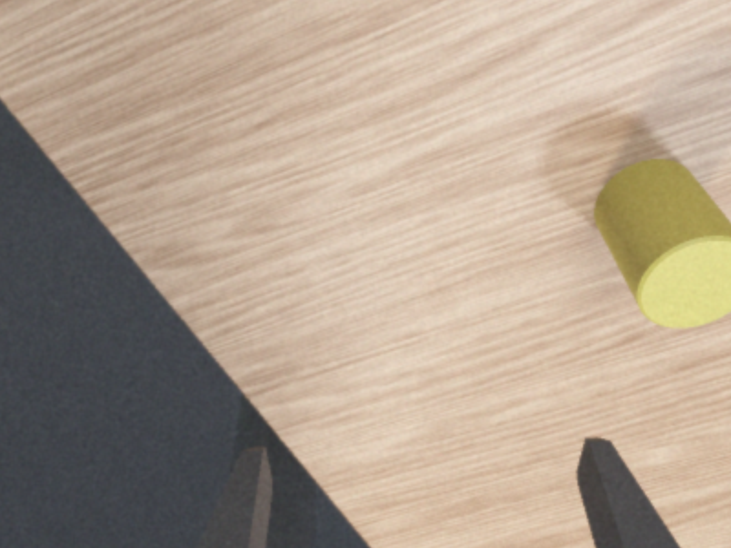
Q: Which sits closer to the camera, the cylinder located at (673, 245) or pixel (152, 384), in this frame?
A: cylinder located at (673, 245)
Q: Let me know the depth of pixel (200, 298). I need it in centimeters. A rough figure will do.
A: 28
Q: Please tell me the depth of pixel (435, 117) as seen from the camera. I need it in centimeters. A rough figure will do.
A: 23
